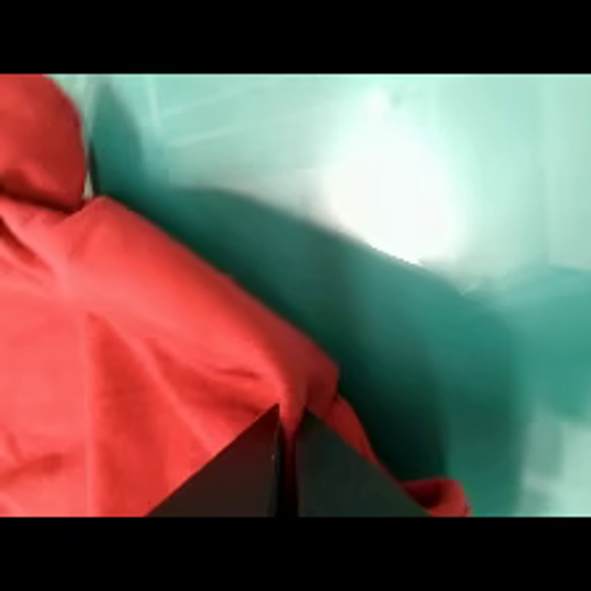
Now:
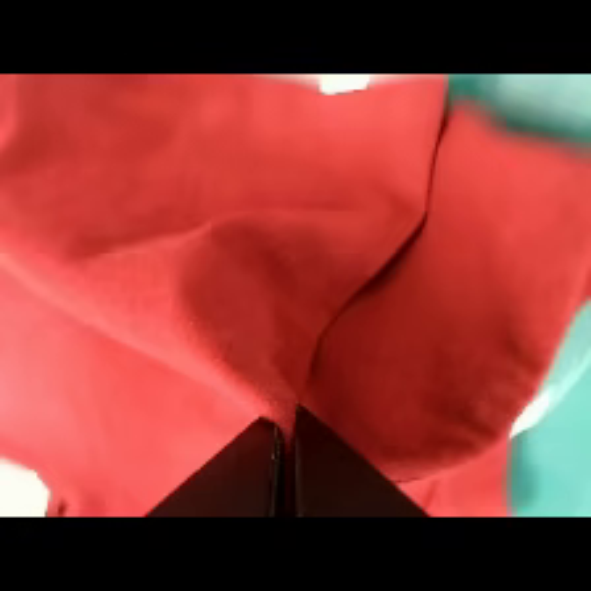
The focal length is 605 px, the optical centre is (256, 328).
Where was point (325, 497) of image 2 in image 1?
on the gripper
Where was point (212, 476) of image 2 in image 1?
on the gripper
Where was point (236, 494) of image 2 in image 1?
on the gripper
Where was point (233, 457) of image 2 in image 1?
on the gripper
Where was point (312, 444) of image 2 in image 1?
on the gripper
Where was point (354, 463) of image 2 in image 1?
on the gripper
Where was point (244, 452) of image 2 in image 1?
on the gripper
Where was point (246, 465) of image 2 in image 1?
on the gripper
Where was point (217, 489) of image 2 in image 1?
on the gripper
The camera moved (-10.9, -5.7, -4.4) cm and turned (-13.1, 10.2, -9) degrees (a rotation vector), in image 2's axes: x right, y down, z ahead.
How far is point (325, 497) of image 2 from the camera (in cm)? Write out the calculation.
Same point in image 1: it moves with the camera, so can't triangulate
Depth ≈ 11.0 cm
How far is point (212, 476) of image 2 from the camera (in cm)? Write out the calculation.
Same point in image 1: it moves with the camera, so can't triangulate
Depth ≈ 11.9 cm
